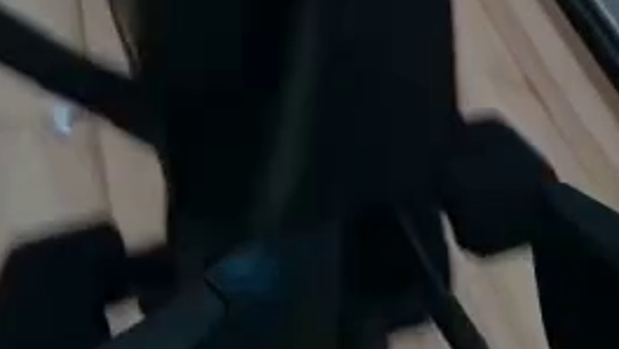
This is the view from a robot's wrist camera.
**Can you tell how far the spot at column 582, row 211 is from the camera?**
Approx. 9.4 cm.

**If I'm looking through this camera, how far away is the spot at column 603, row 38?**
Approx. 60.3 cm.

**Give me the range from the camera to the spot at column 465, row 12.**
Approx. 62.7 cm.

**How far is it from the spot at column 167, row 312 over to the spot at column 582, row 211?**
Approx. 5.3 cm.

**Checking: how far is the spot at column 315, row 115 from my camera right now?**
Approx. 15.0 cm.

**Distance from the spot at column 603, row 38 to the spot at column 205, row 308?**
Approx. 60.0 cm.

